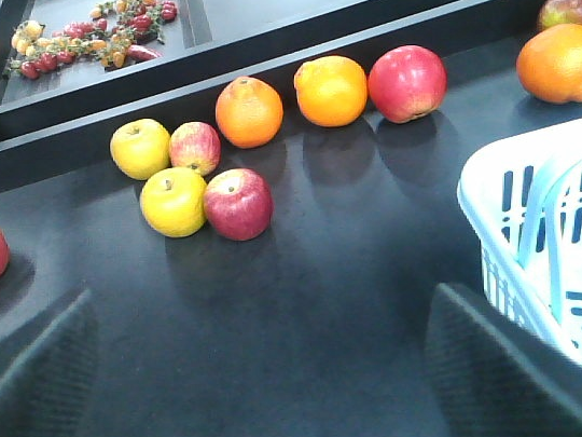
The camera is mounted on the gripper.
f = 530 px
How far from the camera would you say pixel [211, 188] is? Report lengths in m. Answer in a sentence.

The estimated depth of pixel [211, 188] from the camera is 0.59 meters.

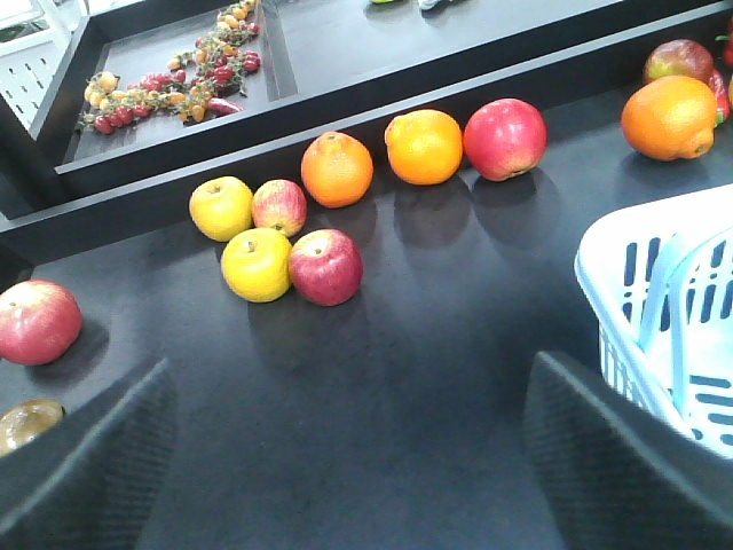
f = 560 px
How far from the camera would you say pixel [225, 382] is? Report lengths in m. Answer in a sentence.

The estimated depth of pixel [225, 382] from the camera is 0.57 meters.

